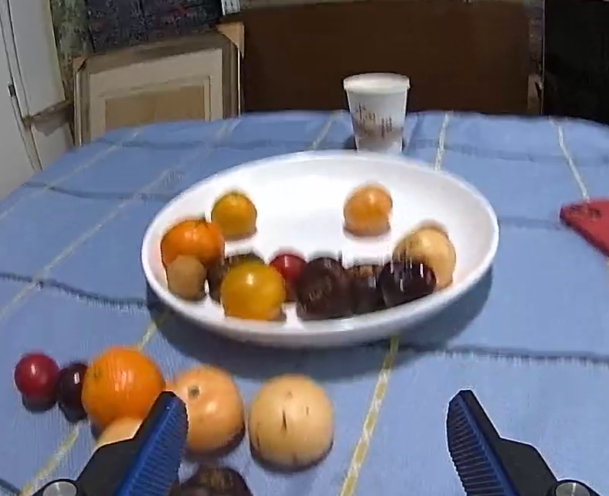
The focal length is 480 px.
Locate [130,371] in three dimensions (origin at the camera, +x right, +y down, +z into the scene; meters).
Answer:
(-0.087, 0.060, 0.222)

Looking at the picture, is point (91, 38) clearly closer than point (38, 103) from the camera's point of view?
No

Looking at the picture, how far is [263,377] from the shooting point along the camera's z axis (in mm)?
262

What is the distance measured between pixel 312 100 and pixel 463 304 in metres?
1.147

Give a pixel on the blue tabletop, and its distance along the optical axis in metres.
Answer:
[548,369], 0.240 metres

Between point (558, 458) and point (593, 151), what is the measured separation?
0.452m

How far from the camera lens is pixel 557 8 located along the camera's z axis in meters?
0.972

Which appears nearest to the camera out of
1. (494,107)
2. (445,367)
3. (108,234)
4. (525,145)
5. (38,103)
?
(445,367)

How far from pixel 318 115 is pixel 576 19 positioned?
2.716 ft

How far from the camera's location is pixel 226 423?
8.26 inches

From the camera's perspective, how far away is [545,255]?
0.337 meters

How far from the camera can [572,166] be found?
0.475 m

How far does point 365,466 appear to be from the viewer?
0.205 meters

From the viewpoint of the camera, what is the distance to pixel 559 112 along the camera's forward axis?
1.106 meters

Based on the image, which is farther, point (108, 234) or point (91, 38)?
point (91, 38)

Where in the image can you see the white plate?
[470, 244]

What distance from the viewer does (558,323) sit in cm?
27.1

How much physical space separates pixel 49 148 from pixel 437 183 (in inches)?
60.86

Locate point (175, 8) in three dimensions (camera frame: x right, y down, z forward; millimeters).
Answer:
(-435, -811, 1421)
